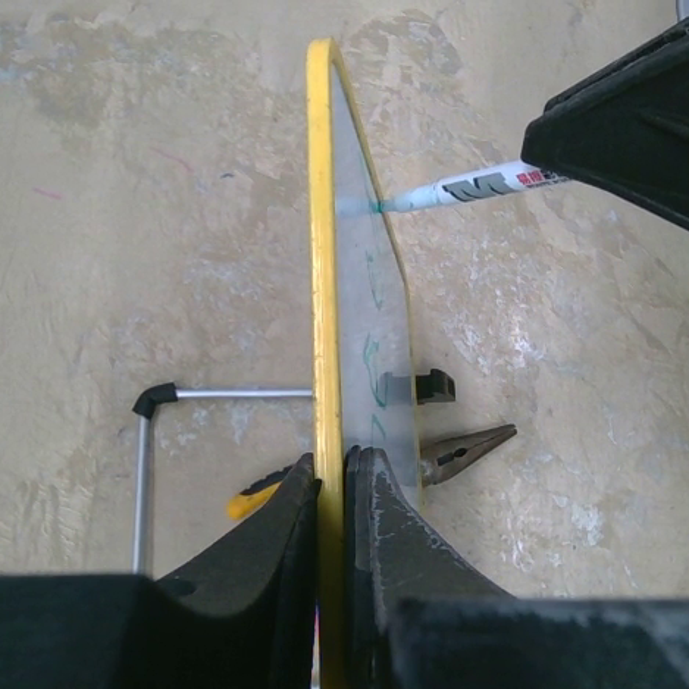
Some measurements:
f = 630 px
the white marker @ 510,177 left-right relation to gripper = right
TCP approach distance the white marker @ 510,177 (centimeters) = 10
